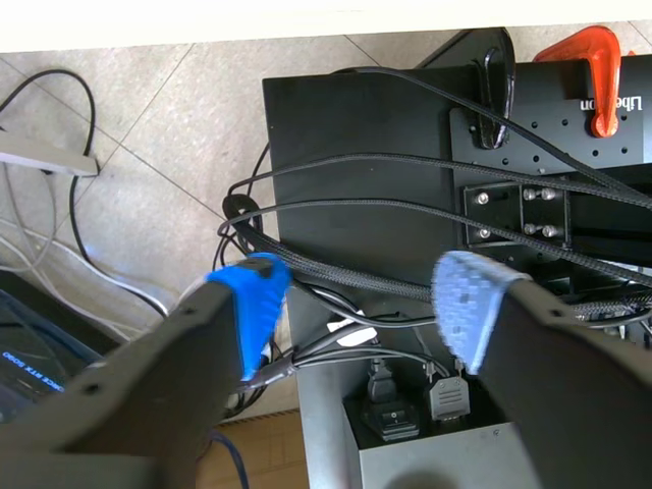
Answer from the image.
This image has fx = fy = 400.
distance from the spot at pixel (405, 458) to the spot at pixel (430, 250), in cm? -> roughly 17.3 centimeters
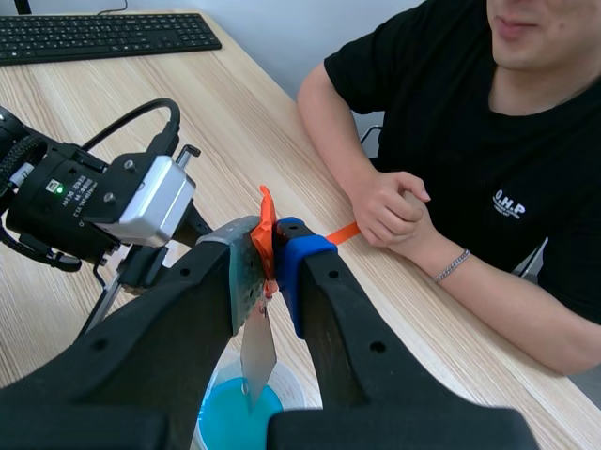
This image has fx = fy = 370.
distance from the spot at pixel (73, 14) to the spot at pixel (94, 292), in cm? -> roughly 56.9 centimeters
